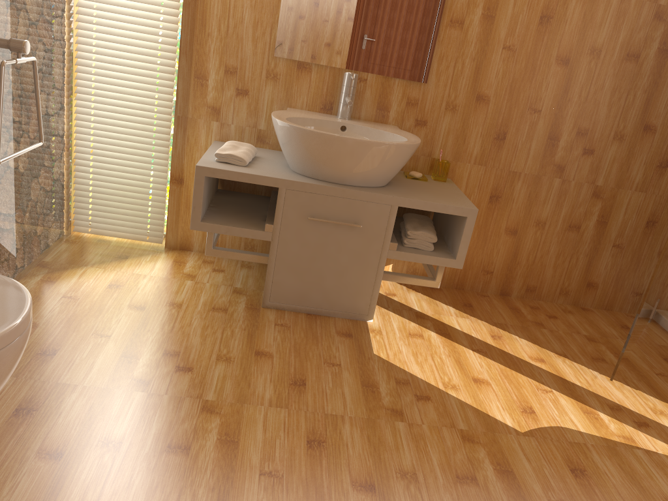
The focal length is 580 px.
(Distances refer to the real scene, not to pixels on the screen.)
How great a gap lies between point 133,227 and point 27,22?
3.40 feet

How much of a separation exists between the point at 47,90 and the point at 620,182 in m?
2.63

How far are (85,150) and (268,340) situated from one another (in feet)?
4.25

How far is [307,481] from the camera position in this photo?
157cm

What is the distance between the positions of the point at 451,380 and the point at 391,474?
2.01 ft

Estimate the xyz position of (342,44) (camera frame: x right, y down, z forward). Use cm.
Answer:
(4, -91, 255)

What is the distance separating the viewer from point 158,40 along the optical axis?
99.1 inches

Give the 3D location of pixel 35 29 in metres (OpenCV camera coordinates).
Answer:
(-1.10, -0.81, 2.14)

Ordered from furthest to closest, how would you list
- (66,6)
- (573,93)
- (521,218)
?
(521,218)
(573,93)
(66,6)

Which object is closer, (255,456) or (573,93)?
(255,456)

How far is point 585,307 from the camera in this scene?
3097 mm

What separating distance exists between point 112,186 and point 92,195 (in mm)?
110

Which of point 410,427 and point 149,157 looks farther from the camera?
point 149,157

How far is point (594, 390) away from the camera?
2.30m

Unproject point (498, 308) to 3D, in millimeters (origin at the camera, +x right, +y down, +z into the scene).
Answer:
(819, 288, 2888)

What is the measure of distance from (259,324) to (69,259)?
0.94 m

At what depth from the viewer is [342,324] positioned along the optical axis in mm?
2445

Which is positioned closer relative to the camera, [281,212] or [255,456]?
[255,456]

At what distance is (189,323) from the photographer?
2.23 m

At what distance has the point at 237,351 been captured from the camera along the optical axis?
6.92 ft

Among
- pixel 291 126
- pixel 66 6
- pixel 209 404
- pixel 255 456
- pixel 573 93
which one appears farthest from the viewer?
pixel 573 93

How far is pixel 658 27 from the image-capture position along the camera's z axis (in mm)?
2591

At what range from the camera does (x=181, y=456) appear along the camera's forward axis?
1.58 metres
